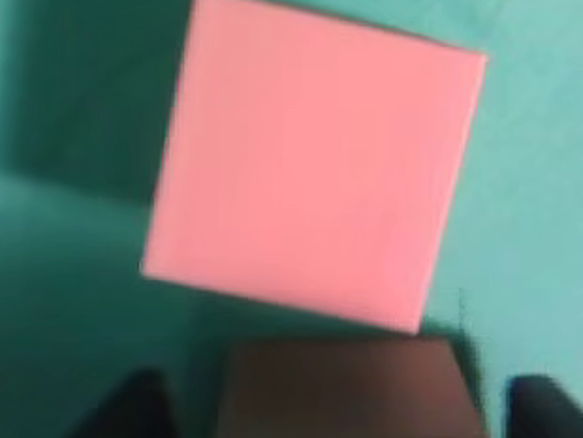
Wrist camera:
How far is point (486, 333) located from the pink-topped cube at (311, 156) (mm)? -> 49
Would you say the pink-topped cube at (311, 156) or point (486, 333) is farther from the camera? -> point (486, 333)
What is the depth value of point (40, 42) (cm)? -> 12.1
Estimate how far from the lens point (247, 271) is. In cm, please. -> 9.7
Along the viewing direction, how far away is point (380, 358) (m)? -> 0.121
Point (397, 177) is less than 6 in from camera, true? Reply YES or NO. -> YES
